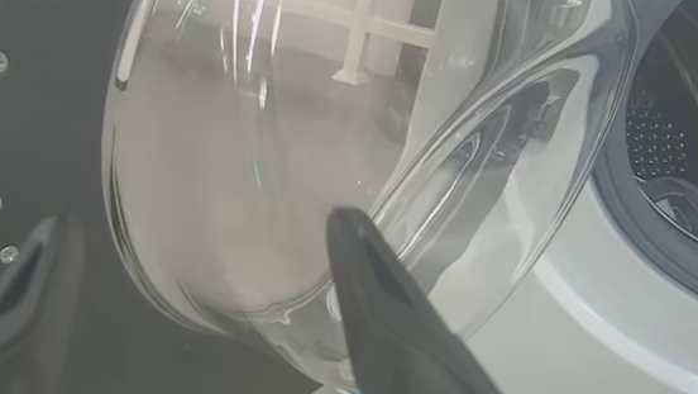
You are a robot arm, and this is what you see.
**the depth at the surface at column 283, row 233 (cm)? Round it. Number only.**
23

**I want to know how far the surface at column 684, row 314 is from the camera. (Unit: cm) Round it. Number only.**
57

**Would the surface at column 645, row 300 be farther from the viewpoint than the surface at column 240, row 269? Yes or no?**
yes

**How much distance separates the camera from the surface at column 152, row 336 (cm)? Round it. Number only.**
25

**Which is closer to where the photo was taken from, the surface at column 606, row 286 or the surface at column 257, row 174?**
surface at column 257, row 174

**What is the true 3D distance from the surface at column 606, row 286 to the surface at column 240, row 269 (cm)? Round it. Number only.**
44

